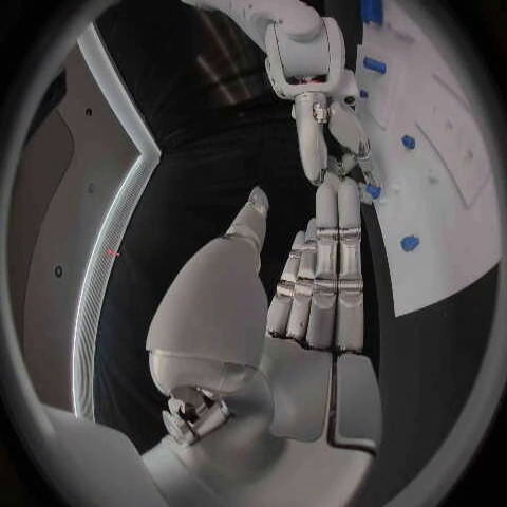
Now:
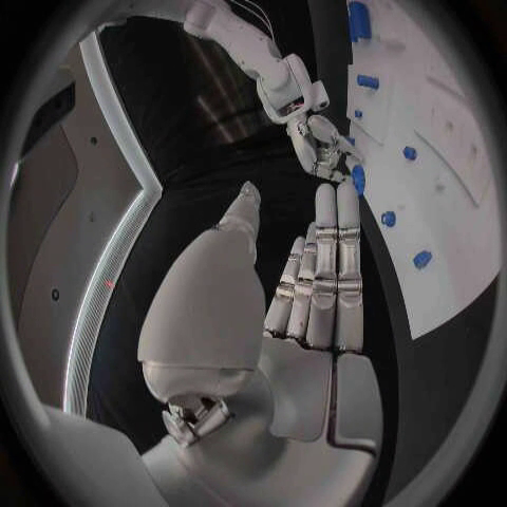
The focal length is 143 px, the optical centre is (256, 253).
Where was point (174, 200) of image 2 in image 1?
[173, 163]
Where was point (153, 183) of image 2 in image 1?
[151, 147]
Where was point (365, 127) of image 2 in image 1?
[369, 108]
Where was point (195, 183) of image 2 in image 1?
[195, 146]
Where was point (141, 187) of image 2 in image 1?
[139, 153]
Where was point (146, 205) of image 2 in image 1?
[145, 170]
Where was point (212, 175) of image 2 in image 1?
[213, 138]
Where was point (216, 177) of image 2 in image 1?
[216, 140]
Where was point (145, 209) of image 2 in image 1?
[144, 175]
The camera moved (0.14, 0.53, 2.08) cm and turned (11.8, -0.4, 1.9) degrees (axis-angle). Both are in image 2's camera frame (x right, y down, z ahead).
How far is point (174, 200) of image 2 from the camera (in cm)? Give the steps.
Same point in image 1: (173, 163)
Lens distortion: too large to triangulate
Depth ≈ 123.1 cm
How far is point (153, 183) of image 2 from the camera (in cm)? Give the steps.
Same point in image 1: (151, 147)
Lens distortion: too large to triangulate
Depth ≈ 115.2 cm
